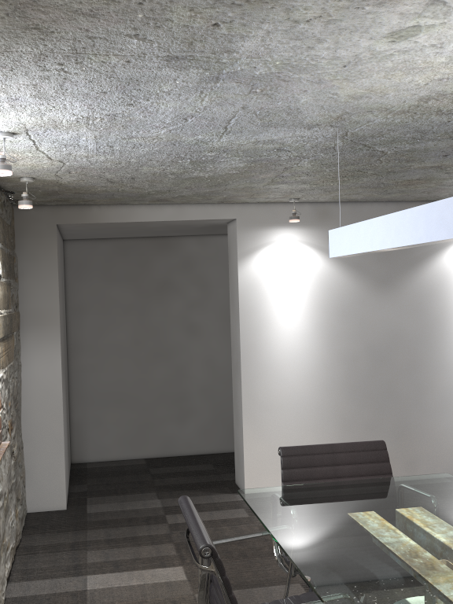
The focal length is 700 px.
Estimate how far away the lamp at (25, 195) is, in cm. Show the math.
Edges: (26, 176), (25, 209)
Real size: about 17.6 cm
Apparent size = sqrt((26 - 25)^2 + (209 - 176)^2) = 33 px
Depth = focal length * real size / apparent size = 700 * 17.6 / 33 = 373.3 cm
